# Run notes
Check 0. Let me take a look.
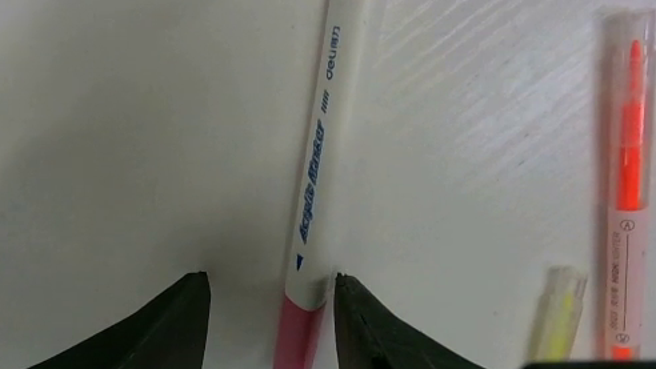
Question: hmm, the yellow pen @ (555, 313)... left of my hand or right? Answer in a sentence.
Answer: In this image, the yellow pen @ (555, 313) sits on the gripper's right.

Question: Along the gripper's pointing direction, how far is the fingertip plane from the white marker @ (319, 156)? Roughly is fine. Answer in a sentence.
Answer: The approach depth from the fingertips to the white marker @ (319, 156) is about 2 centimeters.

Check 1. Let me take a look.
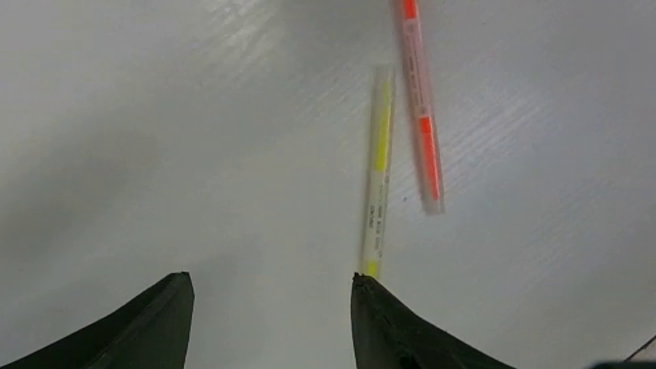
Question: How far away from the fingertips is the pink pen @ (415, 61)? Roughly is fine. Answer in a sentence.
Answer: The pink pen @ (415, 61) lies roughly 16 centimeters from the fingertips.

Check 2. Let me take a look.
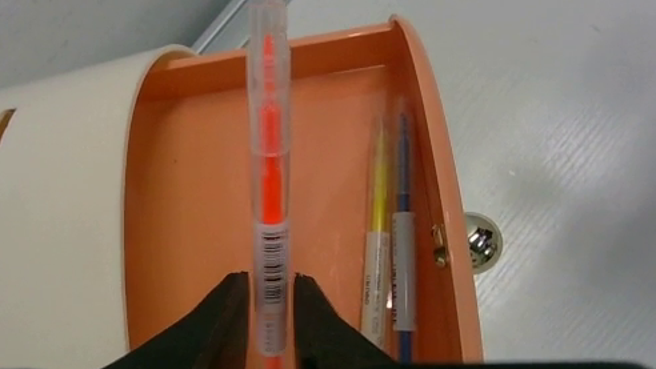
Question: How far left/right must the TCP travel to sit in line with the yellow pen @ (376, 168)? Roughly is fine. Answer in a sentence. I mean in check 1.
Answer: The horizontal offset in the image from the tool tip to the yellow pen @ (376, 168) is 5 centimeters right.

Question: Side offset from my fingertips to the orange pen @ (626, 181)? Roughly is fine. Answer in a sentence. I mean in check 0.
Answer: Centering the tool tip on the orange pen @ (626, 181) calls for a sideways translation of 10 centimeters right.

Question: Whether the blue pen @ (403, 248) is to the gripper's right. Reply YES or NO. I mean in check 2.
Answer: YES

